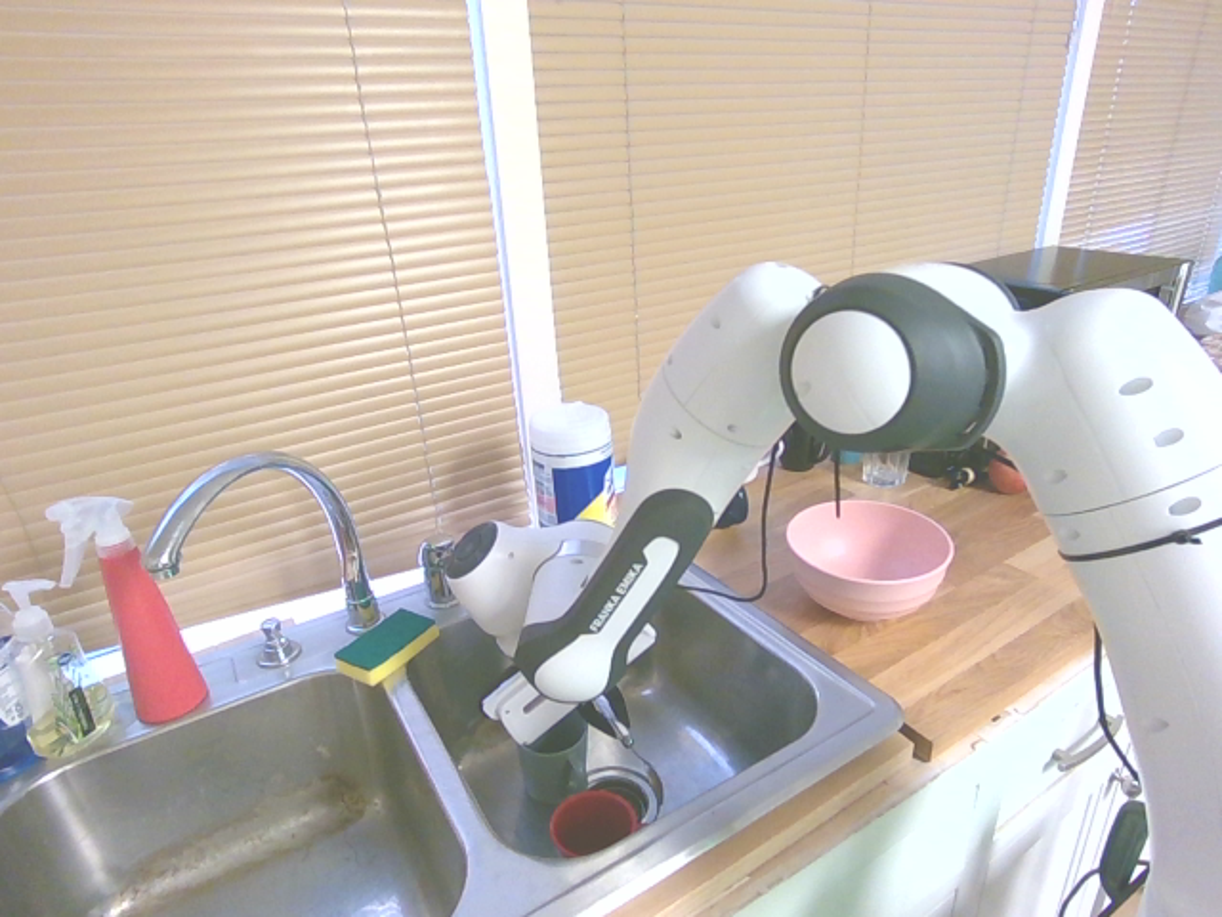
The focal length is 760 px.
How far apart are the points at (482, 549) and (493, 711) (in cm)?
21.4
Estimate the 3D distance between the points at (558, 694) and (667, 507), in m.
0.214
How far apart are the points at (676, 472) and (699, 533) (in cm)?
5.1
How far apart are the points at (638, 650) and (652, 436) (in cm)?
38.8
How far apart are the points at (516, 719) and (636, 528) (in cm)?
37.1
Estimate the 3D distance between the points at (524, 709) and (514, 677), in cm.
4.1
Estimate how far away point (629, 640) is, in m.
0.629
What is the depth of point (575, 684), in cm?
65.1
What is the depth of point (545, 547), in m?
0.728
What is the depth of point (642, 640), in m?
0.873
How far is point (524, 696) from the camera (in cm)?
82.3
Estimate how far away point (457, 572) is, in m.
0.733
